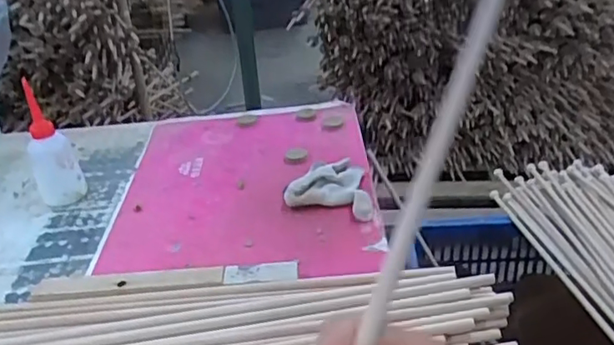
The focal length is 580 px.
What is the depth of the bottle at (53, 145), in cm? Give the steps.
Endpoints: (24, 77), (68, 204)
Physical size ≈ 19.0 cm
Size in the image = √((68 - 24)² + (204 - 77)²) = 134 px
Depth = focal length × physical size / size in the image = 580 × 19.0 / 134 = 82.2 cm
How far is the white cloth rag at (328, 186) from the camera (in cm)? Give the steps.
Endpoints: (283, 192), (374, 210)
Physical size ≈ 12.7 cm
Size in the image = √((374 - 283)² + (210 - 192)²) = 93 px
Depth = focal length × physical size / size in the image = 580 × 12.7 / 93 = 79.2 cm
